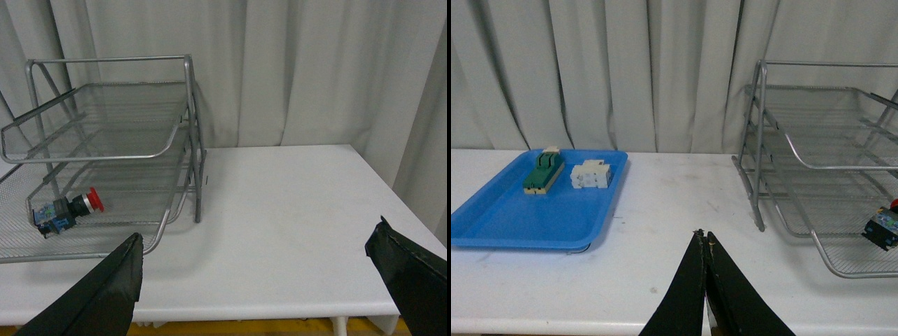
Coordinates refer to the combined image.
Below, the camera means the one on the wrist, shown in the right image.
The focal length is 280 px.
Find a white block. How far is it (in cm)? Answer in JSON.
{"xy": [591, 174], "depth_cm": 58.6}
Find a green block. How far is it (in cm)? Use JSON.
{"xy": [543, 171], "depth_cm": 60.8}
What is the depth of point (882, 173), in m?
0.542
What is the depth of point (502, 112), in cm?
67.9
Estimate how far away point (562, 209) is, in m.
0.543
